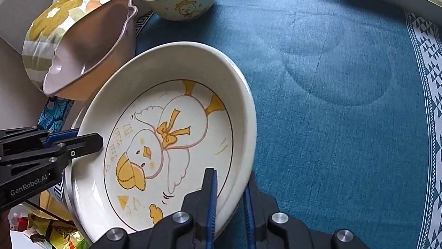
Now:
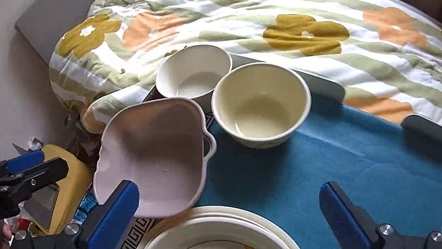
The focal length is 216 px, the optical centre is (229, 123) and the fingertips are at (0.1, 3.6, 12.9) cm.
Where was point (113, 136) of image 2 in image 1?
[64, 48]
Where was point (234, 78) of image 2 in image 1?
out of view
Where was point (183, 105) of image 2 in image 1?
[118, 4]
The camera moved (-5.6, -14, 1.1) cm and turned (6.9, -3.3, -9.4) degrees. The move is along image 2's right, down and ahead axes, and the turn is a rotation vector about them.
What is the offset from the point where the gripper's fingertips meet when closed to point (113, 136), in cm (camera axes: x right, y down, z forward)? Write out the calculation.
Same point in image 1: (64, 48)
Lens distortion: too large to triangulate
Depth by eye ≈ 26.7 cm
Right of the camera ≈ -16.0 cm
Down from the camera ≈ 1.8 cm
From the fingertips = (right, down, depth) − fingertips = (-16.0, 1.8, 26.7) − (0.1, 3.6, 12.9) = (-16.1, -1.8, 13.8) cm
Between the fingers? no
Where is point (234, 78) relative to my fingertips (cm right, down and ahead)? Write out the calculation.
Same point in image 1: out of view, so can't triangulate
Depth by eye ≈ 27.6 cm
Right of the camera = (x − centre x) × depth ÷ focal length = (234 − 229) × 27.6 ÷ 216 = 0.6 cm
Down from the camera = (y − centre y) × depth ÷ focal length = (78 − 123) × 27.6 ÷ 216 = -5.8 cm
From the fingertips = (right, down, depth) − fingertips = (0.6, -5.8, 27.6) − (0.1, 3.6, 12.9) = (0.5, -9.4, 14.7) cm
Between the fingers? no
